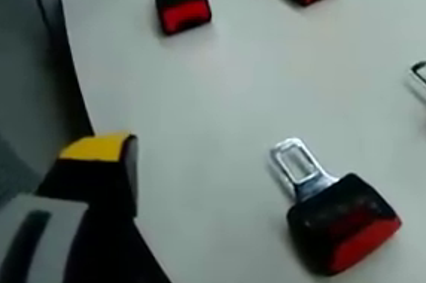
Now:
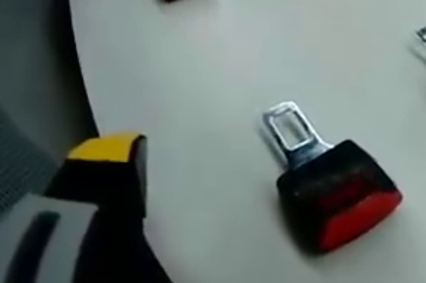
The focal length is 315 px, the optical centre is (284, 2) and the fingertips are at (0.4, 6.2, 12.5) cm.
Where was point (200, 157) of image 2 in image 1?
[210, 190]
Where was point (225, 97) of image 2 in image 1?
[231, 133]
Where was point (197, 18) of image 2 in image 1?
[198, 53]
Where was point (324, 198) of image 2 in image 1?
[332, 226]
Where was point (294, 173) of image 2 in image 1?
[302, 205]
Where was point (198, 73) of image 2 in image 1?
[203, 109]
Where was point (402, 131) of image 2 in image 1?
[398, 163]
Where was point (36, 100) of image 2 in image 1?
[33, 124]
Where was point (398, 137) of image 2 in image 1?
[394, 169]
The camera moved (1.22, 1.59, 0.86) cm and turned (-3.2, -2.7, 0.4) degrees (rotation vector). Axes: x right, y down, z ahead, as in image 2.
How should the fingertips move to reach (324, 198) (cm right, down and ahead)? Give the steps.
Match in image 1: (332, 226)
Lens distortion: too large to triangulate
Depth ≈ 11.9 cm
Right of the camera ≈ 1.7 cm
Down from the camera ≈ 8.7 cm
Offset = (right, down, depth) - fingertips = (1.7, 8.7, 11.9) - (0.4, 6.2, 12.5) = (1.3, 2.5, -0.6) cm
Between the fingers? no
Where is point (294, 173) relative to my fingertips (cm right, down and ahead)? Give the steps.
Match in image 1: (302, 205)
Lens distortion: too large to triangulate
Depth ≈ 13.3 cm
Right of the camera ≈ 0.5 cm
Down from the camera ≈ 8.1 cm
Offset = (right, down, depth) - fingertips = (0.5, 8.1, 13.3) - (0.4, 6.2, 12.5) = (0.1, 1.9, 0.8) cm
Between the fingers? no
